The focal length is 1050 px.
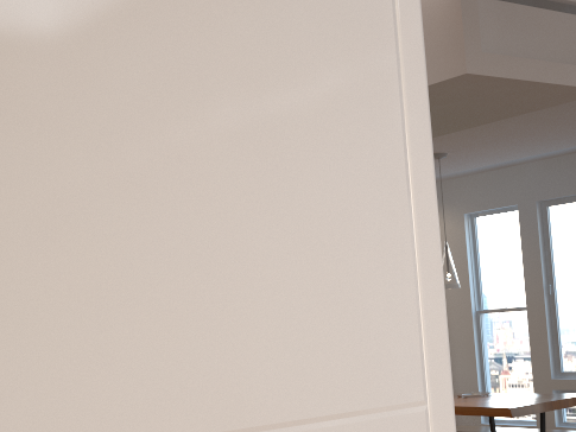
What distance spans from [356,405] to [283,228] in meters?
0.15

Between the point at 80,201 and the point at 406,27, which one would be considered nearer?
the point at 80,201

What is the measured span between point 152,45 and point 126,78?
0.03 m

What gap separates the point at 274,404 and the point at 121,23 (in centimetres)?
29

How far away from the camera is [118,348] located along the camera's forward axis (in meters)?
0.71

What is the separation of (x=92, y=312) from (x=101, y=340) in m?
0.02

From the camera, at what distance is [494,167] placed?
1005 centimetres

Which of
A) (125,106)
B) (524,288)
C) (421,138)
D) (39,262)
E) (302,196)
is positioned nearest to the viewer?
(39,262)

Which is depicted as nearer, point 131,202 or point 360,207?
point 131,202

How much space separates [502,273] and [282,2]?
9.74 metres

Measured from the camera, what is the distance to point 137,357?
2.36 feet

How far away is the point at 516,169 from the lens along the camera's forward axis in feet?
32.8

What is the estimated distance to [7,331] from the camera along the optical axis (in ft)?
2.20

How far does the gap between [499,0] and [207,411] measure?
3762mm

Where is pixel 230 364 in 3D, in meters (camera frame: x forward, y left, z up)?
(0.76, 0.04, -0.11)

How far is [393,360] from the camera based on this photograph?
85 centimetres

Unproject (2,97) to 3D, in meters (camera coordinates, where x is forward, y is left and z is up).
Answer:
(0.69, 0.18, 0.07)

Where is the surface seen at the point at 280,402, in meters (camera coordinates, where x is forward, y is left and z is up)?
(0.78, 0.01, -0.14)

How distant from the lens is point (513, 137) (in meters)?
7.11

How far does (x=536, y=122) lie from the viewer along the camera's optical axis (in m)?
6.60

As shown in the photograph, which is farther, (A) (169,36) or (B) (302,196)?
(B) (302,196)

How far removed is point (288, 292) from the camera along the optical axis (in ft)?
2.61

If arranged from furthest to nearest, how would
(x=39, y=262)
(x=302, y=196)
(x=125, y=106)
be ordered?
(x=302, y=196) → (x=125, y=106) → (x=39, y=262)
